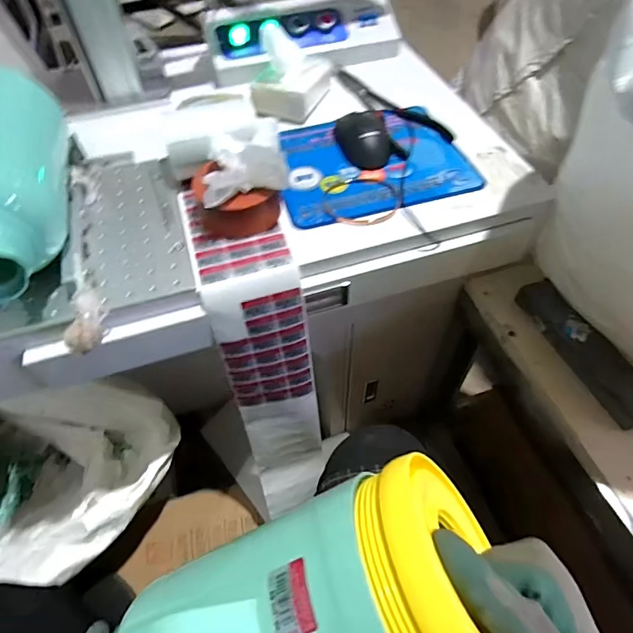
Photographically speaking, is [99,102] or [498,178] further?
[99,102]

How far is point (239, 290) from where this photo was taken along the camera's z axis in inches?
19.11

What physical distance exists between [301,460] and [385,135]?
504 mm

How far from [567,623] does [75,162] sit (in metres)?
0.667

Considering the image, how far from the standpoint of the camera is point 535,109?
2.688 feet

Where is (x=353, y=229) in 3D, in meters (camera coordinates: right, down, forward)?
(0.043, -0.104, 0.523)

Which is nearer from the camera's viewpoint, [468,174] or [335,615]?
[335,615]

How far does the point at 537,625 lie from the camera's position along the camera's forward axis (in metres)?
0.206

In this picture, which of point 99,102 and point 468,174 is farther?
point 99,102

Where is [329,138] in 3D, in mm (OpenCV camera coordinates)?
(19, -253, 628)

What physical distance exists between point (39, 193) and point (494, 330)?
1.808 ft

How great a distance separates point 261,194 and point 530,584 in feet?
1.397

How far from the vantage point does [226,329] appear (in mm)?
510

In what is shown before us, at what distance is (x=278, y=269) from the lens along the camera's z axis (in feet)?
1.616

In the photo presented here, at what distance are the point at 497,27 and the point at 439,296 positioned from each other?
62.6 cm

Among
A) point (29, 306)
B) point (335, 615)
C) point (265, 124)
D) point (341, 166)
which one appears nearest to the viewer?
point (335, 615)

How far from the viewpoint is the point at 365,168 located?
59.0 cm

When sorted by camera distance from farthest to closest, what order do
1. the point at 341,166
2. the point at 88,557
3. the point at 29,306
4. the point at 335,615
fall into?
the point at 88,557, the point at 341,166, the point at 29,306, the point at 335,615

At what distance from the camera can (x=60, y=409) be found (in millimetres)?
889

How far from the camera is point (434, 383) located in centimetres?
85.0

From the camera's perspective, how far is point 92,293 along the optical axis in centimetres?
45.0

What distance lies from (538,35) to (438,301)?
551mm

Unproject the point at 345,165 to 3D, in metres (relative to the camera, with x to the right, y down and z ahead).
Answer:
(0.039, -0.203, 0.591)
